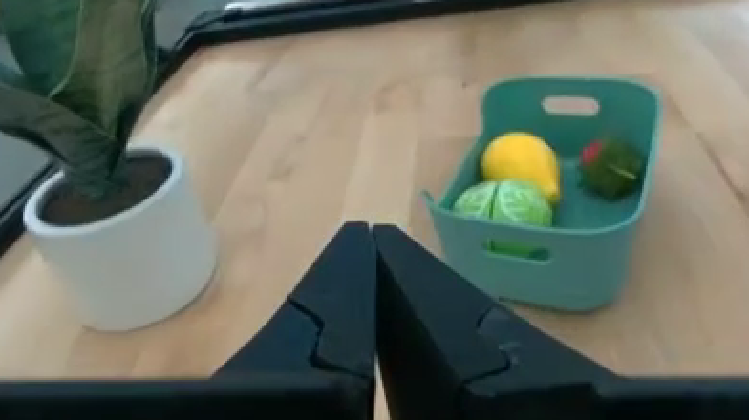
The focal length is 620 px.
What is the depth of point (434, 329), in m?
0.07
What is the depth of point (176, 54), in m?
0.75
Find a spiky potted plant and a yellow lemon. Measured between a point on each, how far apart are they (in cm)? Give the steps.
Spiky potted plant: pixel (113, 218), depth ≈ 33.8 cm
Yellow lemon: pixel (516, 159), depth ≈ 36.3 cm
Difference in the image plane ≈ 23.0 cm
Depth difference = 36.3 − 33.8 = 2.5 cm
Distance = √(difference in the image plane² + depth difference²) = √(23.0² + 2.5²) = 23.1 cm
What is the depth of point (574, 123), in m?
0.39
